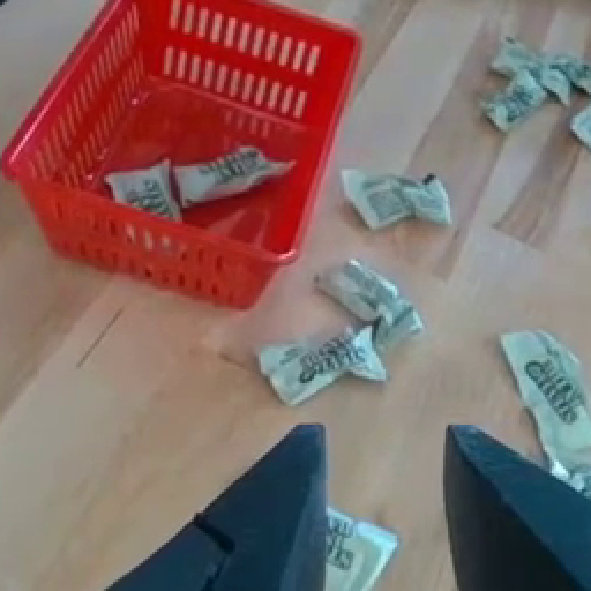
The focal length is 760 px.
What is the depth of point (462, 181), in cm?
40.5
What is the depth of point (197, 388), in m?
0.301
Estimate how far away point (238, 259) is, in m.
0.280
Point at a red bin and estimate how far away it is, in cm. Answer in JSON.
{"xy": [204, 72], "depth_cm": 38.2}
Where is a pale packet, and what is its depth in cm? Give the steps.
Pixel: (543, 363)
Edges: (531, 332), (582, 460)
Apparent size = √((582 − 531)² + (460 − 332)²) = 138 px
Actual size ≈ 6.3 cm
Depth = focal length × actual size ÷ apparent size = 760 × 6.3 ÷ 138 = 34.7 cm
